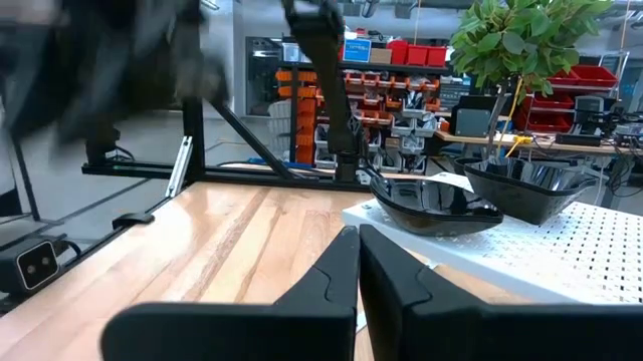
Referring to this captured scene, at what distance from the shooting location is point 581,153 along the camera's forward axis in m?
2.172

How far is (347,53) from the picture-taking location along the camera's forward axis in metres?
2.185

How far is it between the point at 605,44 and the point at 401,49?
4144 millimetres

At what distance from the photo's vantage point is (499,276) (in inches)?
8.27

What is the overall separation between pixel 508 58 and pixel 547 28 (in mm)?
64

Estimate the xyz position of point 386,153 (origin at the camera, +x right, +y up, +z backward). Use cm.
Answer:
(50.0, 22.0, -254.6)

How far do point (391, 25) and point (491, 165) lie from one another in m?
4.716

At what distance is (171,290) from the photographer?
38.4 cm

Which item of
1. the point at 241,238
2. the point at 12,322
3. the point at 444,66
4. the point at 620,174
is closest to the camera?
the point at 12,322

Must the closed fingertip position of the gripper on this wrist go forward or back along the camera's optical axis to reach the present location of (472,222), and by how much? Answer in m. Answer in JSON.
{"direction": "forward", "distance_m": 0.124}

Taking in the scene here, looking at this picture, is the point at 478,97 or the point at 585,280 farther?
the point at 478,97

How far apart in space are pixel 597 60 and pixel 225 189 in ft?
18.630

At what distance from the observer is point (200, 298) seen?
373mm

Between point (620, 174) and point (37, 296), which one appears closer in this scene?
point (37, 296)

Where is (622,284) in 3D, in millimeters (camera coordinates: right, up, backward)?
(188, -64, -200)

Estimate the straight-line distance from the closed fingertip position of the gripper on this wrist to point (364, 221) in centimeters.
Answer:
17.6

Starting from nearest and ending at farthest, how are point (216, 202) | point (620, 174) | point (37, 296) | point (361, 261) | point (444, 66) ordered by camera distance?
point (361, 261)
point (37, 296)
point (216, 202)
point (444, 66)
point (620, 174)

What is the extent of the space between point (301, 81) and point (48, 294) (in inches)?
92.88

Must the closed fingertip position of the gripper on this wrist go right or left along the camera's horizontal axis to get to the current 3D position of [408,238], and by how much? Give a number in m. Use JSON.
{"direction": "right", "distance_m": 0.057}

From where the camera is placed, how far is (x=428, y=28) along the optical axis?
14.501ft

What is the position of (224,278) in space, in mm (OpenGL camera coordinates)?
(-127, -125, -414)

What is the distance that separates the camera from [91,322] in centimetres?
32.7

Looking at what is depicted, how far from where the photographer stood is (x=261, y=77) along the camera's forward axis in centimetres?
464.3

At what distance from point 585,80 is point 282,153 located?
3640mm

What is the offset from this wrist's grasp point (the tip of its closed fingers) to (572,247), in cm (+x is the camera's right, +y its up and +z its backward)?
(18.3, -3.2, -13.8)

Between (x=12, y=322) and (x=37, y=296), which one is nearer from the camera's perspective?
(x=12, y=322)

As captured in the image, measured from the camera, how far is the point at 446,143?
2427 mm
